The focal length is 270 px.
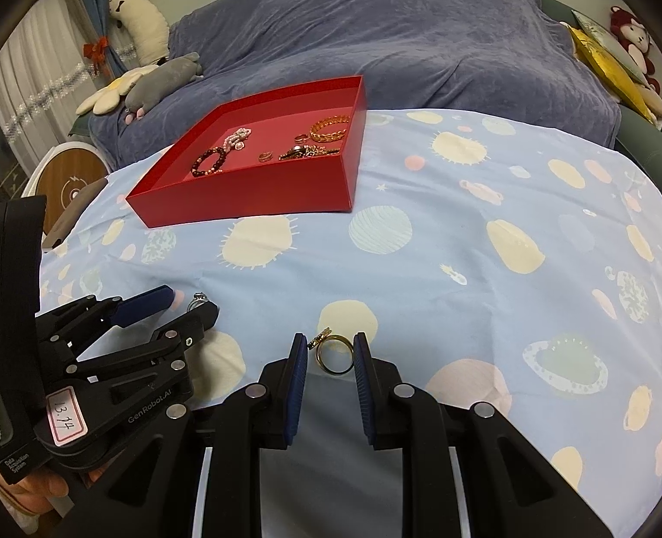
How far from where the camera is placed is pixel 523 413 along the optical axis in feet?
0.316

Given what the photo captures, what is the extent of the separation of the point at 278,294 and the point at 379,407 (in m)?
0.111

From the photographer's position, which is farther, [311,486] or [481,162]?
[481,162]

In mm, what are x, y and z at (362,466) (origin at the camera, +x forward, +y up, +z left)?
(101, -94, -15)

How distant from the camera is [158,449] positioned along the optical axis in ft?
0.164

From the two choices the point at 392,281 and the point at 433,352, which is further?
the point at 392,281

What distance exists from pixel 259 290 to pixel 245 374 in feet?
0.190

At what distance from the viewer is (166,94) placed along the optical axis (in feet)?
2.775

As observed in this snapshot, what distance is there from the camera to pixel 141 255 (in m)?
0.227

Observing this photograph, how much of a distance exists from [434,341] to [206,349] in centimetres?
13.9

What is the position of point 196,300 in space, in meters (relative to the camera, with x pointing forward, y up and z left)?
(0.168, -0.022, 0.094)

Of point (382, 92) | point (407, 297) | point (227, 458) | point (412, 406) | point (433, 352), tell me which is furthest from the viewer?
point (382, 92)

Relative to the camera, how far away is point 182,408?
0.064 m

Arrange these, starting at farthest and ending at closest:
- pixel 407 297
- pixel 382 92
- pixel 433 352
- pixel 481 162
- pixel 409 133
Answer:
pixel 382 92 → pixel 409 133 → pixel 481 162 → pixel 407 297 → pixel 433 352

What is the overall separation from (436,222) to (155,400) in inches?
7.90

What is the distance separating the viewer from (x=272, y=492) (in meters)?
0.096

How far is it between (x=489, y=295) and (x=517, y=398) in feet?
0.211

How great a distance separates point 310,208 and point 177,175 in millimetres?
219

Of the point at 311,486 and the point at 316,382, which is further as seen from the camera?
the point at 316,382

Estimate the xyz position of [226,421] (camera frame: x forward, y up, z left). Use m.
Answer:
(0.062, -0.043, 0.030)

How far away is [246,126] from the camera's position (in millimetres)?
369

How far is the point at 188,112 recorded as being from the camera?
29.02 inches

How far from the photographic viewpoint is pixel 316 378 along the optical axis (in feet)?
0.436
